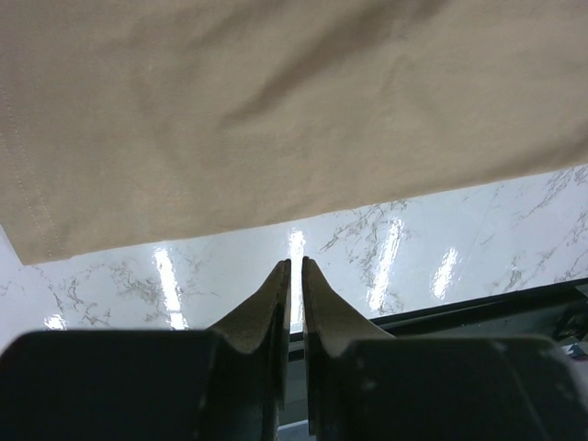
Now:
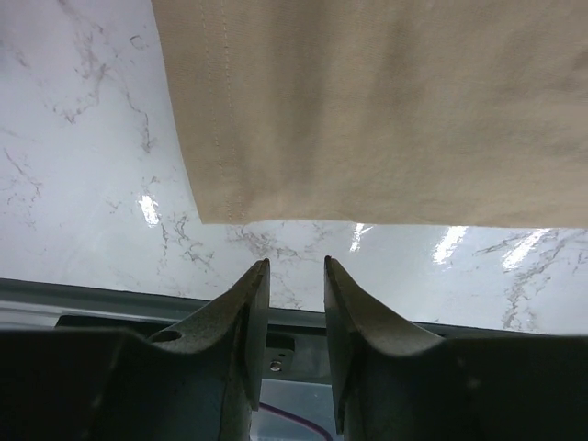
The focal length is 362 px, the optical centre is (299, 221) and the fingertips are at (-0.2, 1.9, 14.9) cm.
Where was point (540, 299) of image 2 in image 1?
[390, 278]
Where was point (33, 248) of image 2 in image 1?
out of view
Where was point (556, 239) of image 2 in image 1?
[368, 224]
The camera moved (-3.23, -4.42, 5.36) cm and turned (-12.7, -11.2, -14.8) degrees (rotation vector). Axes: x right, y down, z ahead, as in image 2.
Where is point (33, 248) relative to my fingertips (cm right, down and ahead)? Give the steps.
Same point in image 1: out of view, so can't triangulate
Depth by eye ~ 22.6 cm
Right of the camera ~ -16.9 cm
Down from the camera ~ 1.7 cm
Offset = (right, down, depth) - fingertips = (-16.9, 1.7, 22.6) - (-0.2, 1.9, 14.9) = (-16.7, -0.2, 7.7) cm
Between the fingers? no
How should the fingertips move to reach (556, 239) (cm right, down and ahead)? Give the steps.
Same point in image 1: (368, 224)
Lens distortion: small
With the camera's turn undone = (368, 224) rotated by (12.7, 11.2, 14.8) degrees = (454, 170)
Shift in x = 454 - 556 = -102 px
Pixels from centre = 454 - 299 = 155 px
Depth = (focal length * move right - pixels from centre * move ahead) / shift = (362 * (-3.23) - 155 * 5.36) / (-102) = (-1169.26 - 830.8) / (-102) = -2000.06 / (-102) = 19.6 cm
Right of the camera ~ 14.1 cm
Down from the camera ~ 1.0 cm
Offset = (right, down, depth) - fingertips = (14.1, 1.0, 19.6) - (-0.2, 1.9, 14.9) = (14.3, -0.9, 4.7) cm
Between the fingers? no
